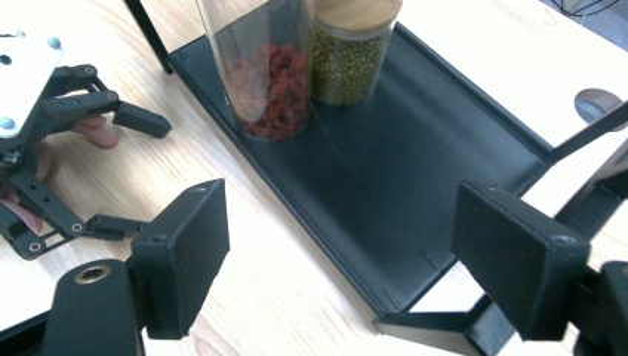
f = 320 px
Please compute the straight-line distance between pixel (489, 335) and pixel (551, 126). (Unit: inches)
10.9 in or so.
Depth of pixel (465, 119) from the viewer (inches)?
Maybe 10.9 in.
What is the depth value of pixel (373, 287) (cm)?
It's roughly 21.8 cm from the lens.
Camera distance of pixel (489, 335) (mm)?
Roughly 92 mm.
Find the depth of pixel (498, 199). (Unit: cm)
It's about 8.0 cm away.
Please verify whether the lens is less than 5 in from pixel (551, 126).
Nope
